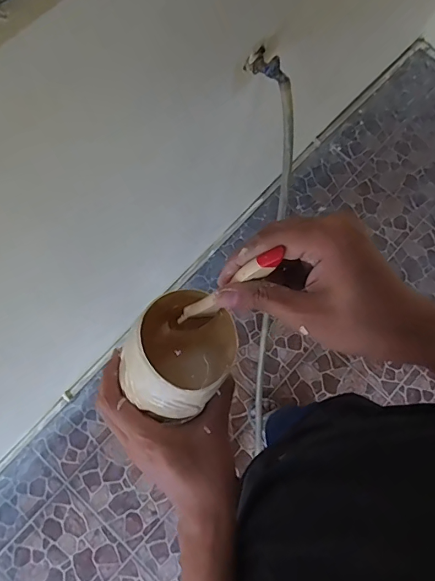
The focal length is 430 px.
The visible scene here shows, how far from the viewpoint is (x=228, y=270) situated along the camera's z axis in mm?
295

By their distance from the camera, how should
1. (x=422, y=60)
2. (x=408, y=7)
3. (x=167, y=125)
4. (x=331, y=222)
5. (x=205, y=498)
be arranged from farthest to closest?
(x=422, y=60), (x=408, y=7), (x=167, y=125), (x=205, y=498), (x=331, y=222)

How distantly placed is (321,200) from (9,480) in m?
1.402

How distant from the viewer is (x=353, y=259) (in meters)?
0.263

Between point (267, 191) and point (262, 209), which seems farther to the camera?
point (262, 209)

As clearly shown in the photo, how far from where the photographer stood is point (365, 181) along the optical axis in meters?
1.608

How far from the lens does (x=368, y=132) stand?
1.654 m

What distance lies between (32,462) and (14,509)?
5.60 inches

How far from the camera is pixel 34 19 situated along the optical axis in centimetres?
40.2

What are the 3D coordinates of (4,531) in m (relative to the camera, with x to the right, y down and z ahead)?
(-0.658, 0.743, 1.337)

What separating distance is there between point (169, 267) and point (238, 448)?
621 millimetres

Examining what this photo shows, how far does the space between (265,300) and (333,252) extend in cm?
5.5

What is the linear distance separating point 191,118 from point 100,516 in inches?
46.84

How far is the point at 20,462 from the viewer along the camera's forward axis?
1.379 metres

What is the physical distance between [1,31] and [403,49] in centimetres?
171.8

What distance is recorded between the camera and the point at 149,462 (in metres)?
0.358

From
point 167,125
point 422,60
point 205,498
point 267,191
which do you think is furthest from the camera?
point 422,60

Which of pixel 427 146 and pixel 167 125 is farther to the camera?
pixel 427 146

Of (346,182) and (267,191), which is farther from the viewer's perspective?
(346,182)

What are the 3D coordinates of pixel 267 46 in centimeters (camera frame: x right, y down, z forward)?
(8.9, -43.4, 77.2)

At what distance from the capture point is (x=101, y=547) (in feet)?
4.367

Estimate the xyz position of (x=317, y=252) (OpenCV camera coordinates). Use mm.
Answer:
(61, -23, 264)

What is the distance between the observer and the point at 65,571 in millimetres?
1312
